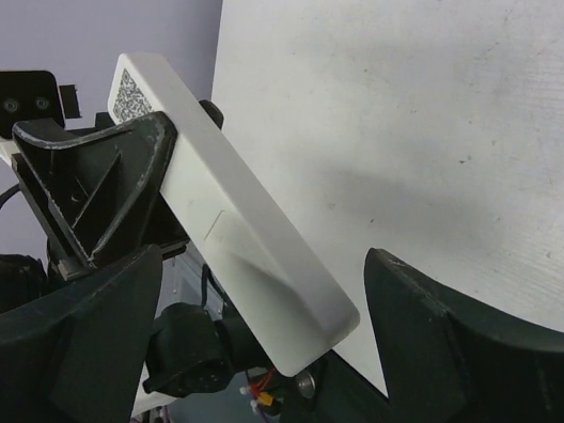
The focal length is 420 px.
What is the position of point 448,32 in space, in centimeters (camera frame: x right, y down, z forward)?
(12.3, -13.2, 30.9)

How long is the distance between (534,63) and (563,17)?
2.8cm

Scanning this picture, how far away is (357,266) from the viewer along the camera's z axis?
39.6 centimetres

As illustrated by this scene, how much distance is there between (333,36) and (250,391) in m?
0.41

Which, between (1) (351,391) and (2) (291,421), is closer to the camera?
(1) (351,391)

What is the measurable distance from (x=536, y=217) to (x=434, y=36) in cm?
15.3

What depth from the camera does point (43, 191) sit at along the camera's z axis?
223 millimetres

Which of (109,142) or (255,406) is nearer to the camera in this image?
(109,142)

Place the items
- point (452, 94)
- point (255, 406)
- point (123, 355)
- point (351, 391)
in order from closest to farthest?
point (123, 355)
point (452, 94)
point (351, 391)
point (255, 406)

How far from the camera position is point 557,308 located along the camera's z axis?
26.1 cm

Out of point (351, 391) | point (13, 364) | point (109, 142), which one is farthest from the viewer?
point (351, 391)

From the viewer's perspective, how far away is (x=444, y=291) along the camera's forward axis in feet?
0.33

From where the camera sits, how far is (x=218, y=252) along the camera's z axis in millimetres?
161

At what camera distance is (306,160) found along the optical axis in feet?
1.47

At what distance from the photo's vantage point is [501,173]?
11.17 inches

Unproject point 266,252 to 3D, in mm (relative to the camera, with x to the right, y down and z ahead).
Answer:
(-5, 14, 144)

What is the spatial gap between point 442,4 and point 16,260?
34.4 cm

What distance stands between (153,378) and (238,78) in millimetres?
376

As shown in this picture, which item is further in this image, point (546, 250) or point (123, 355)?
point (546, 250)

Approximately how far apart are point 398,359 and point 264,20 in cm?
47.4

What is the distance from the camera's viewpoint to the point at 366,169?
1.248ft

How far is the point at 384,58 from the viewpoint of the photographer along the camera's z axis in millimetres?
359

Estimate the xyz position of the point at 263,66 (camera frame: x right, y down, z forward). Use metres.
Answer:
(-0.023, -0.175, 0.505)
